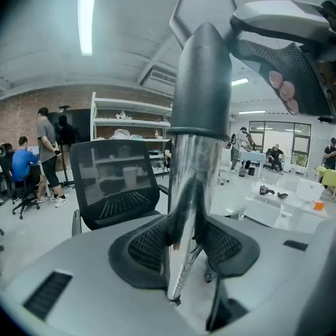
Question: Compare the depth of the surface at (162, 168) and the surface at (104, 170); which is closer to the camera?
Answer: the surface at (104, 170)

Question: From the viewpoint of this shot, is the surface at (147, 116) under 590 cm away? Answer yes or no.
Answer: yes

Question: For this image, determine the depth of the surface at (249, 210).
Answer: 121 cm

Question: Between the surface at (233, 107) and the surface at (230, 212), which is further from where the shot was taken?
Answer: the surface at (233, 107)

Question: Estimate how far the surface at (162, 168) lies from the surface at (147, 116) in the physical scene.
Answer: 167 cm

